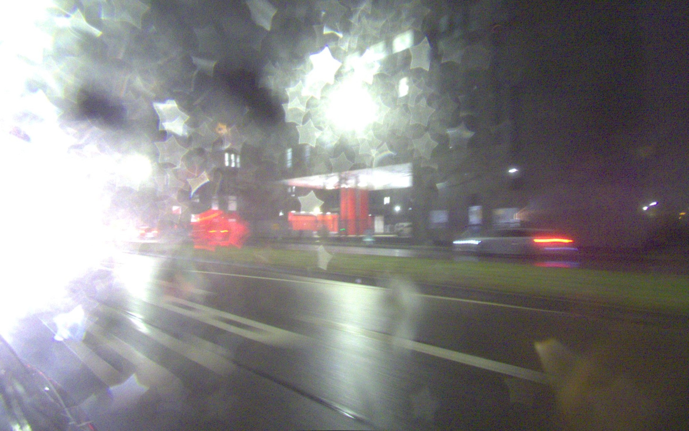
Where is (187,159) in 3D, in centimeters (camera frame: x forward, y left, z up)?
(6228, 2641, 929)

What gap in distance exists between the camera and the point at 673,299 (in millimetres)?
5788

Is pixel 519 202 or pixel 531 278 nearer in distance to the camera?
pixel 531 278

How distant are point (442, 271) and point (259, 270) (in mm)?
5330

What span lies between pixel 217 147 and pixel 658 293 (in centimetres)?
6750

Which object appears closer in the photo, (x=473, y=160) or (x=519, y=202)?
(x=519, y=202)

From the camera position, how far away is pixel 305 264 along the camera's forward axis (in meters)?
11.1

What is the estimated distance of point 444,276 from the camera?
8504 millimetres

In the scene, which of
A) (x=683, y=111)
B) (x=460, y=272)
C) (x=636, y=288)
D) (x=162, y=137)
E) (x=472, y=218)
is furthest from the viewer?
(x=162, y=137)

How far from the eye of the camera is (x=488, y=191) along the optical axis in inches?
1112

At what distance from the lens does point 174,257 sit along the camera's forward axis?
14934mm

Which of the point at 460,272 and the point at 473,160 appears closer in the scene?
the point at 460,272

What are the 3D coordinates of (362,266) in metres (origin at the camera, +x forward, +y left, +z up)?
(10.73, -0.69, -1.51)

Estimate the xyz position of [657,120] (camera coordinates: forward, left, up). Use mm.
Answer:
(16010, -14230, 4095)

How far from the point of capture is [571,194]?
24532 mm

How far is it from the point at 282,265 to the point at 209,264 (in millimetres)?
3643

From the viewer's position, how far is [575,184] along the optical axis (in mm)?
24420

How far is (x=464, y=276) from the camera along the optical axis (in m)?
8.23

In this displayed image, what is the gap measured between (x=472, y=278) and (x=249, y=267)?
6648 millimetres

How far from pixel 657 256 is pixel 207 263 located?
22.0 m

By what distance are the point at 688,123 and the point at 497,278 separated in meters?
14.7

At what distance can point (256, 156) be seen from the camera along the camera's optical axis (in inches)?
1435

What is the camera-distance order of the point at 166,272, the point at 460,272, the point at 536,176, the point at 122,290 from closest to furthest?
1. the point at 460,272
2. the point at 166,272
3. the point at 122,290
4. the point at 536,176
